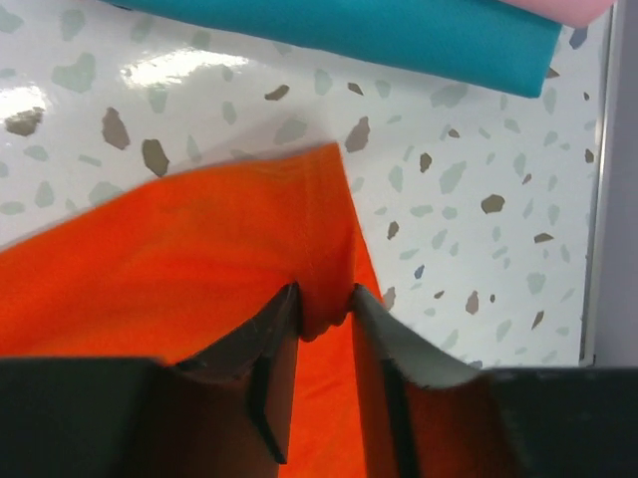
Q1. I need the actual distance from the spot at 122,118 to the spot at 246,143, not the on-screen one.
A: 0.8 inches
B: 1.5 inches
C: 0.5 inches
D: 2.5 inches
A1. D

Q2. How far into the scene is the spot at 122,118, counting from the camera?
A: 7.9 inches
B: 3.7 inches
C: 0.8 inches
D: 1.7 inches
A2. A

Q3. Find the difference in distance from the camera, the spot at 68,341 versus the spot at 47,102.
A: 0.2 inches
B: 0.6 inches
C: 1.2 inches
D: 0.3 inches
A3. C

Q4. which of the spot at 441,285 and the spot at 246,143 does the camera see from farther away
A: the spot at 246,143
B: the spot at 441,285
A4. B

Q5. Work out which of the spot at 6,348 and the spot at 258,463 is closer to the camera.
A: the spot at 258,463
B: the spot at 6,348
A5. A

Q6. If you measured straight from the spot at 441,285 to the spot at 68,341 with a ruler, what would you get?
A: 21.0 inches
B: 9.6 inches
A6. B

